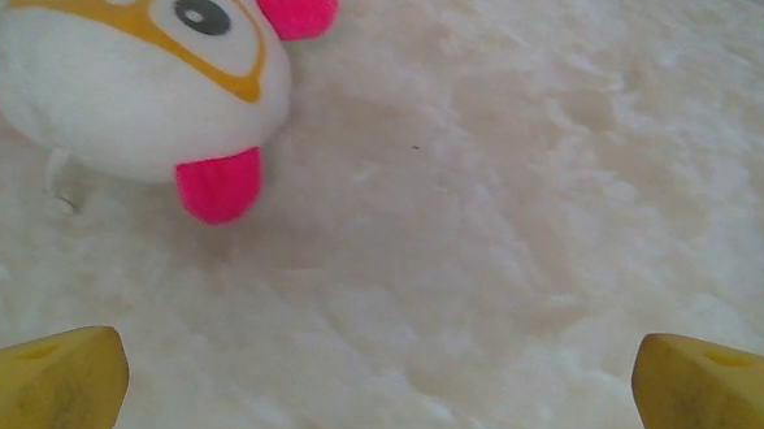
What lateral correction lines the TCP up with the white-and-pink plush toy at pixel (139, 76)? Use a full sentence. I need to move sideways to line up with the white-and-pink plush toy at pixel (139, 76), and the move is 8.8 cm to the left.
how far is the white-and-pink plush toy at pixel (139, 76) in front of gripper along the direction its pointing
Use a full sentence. Along where the gripper points, the separation between its tips and the white-and-pink plush toy at pixel (139, 76) is 11.1 cm.
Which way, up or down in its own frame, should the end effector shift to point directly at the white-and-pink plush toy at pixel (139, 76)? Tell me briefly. It's up.
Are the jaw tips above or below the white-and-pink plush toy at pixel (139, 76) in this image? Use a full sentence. In the image, the jaw tips are below the white-and-pink plush toy at pixel (139, 76).
